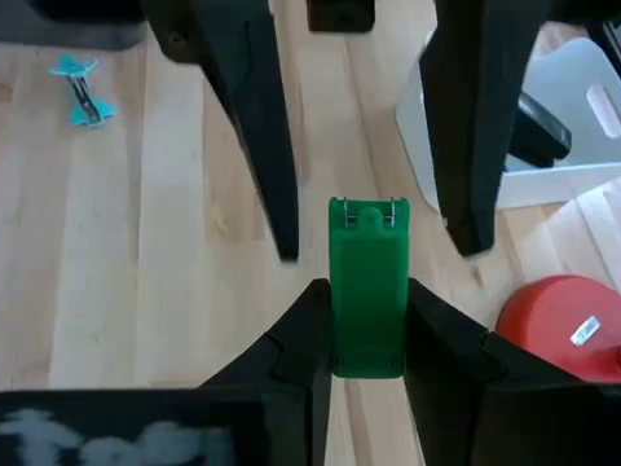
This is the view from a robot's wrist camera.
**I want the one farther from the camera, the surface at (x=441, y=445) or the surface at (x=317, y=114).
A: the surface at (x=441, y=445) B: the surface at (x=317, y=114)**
B

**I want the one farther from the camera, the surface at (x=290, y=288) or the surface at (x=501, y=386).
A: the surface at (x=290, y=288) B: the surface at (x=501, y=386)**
A

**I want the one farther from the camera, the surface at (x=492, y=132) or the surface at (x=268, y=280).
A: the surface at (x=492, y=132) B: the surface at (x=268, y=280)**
B

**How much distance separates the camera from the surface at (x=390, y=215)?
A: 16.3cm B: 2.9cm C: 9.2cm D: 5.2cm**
C

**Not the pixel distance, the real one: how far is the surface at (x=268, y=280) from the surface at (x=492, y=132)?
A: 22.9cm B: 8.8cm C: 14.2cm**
A

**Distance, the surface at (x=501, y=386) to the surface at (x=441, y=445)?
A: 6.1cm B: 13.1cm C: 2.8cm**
C

